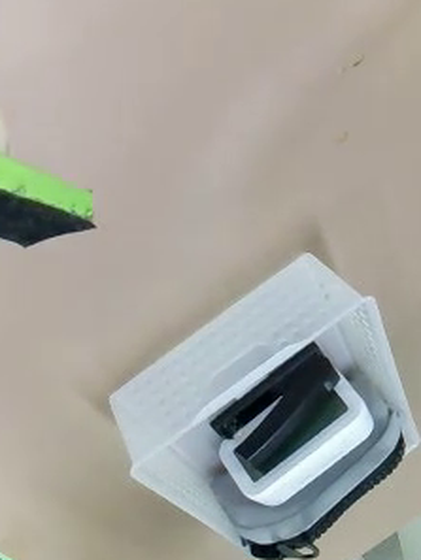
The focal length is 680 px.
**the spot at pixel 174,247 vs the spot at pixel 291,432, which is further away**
spot at pixel 291,432

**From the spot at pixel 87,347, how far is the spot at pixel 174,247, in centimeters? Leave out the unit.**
9.4

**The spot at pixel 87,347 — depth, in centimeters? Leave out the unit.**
47.8

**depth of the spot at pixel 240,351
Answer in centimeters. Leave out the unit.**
48.8

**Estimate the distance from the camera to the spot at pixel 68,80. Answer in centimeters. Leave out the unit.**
35.3

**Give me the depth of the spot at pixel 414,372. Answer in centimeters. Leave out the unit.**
72.9

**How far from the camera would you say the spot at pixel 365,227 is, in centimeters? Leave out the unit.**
53.8

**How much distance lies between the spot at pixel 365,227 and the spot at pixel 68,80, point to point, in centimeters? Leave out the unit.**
27.9

